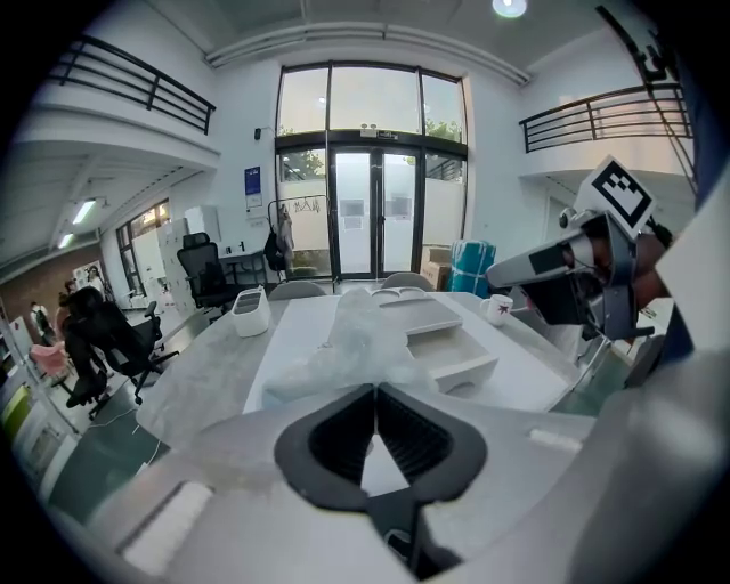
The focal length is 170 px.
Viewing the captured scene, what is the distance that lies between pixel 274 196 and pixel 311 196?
0.659 m

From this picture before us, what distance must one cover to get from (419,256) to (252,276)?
295.6 centimetres

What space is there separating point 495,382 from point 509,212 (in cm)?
376.9

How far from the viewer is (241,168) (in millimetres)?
1987

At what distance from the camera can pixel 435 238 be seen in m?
3.009

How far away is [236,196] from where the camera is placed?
2.159 metres

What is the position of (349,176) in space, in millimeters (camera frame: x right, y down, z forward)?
(-345, -2017, 2491)

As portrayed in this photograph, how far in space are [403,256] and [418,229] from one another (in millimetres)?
546

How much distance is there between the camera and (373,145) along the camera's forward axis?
2.277m

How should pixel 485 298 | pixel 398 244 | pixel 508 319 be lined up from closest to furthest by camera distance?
pixel 508 319 < pixel 485 298 < pixel 398 244

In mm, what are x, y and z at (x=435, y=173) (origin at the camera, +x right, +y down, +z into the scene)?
(1143, -2199, 2558)

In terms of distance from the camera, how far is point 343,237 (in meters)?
2.901

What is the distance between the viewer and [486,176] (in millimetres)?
2327

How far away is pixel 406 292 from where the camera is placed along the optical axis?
0.568m

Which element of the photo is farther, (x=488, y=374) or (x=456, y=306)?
(x=456, y=306)

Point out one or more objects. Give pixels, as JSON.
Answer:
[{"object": "crumpled clear plastic bag", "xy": [348, 349]}]

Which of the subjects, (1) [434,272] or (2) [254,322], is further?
(1) [434,272]

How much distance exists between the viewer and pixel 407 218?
283.2cm
